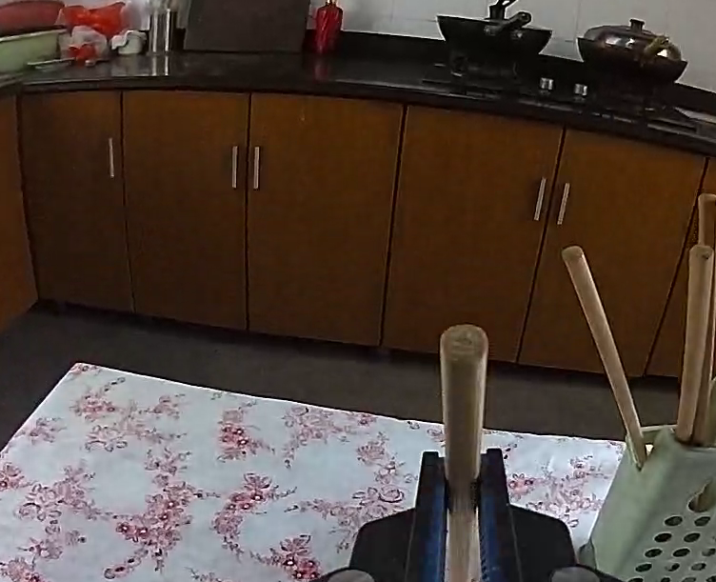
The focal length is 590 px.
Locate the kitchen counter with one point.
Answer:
[312,70]

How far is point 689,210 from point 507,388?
0.700m

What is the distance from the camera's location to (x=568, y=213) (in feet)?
4.530

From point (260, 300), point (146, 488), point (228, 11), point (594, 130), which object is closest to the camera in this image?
point (146, 488)

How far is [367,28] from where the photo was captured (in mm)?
1800

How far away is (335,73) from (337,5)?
1.618 ft

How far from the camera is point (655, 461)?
0.245m

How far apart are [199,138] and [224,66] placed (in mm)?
253

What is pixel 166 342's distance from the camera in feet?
5.601

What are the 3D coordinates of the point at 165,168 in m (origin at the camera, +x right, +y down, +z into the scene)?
(-0.523, -0.327, 1.497)

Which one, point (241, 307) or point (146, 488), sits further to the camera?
point (241, 307)

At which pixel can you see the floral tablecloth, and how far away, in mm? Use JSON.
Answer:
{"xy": [131, 512], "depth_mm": 353}

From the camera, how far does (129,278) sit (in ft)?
5.499

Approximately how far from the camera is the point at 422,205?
143.7 centimetres

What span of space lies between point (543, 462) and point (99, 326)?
5.433ft

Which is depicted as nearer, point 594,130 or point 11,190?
point 594,130

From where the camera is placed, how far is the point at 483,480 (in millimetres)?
107

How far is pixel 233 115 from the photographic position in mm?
1407

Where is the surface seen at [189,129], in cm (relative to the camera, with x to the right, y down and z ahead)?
(-44.3, -41.4, 144.1)
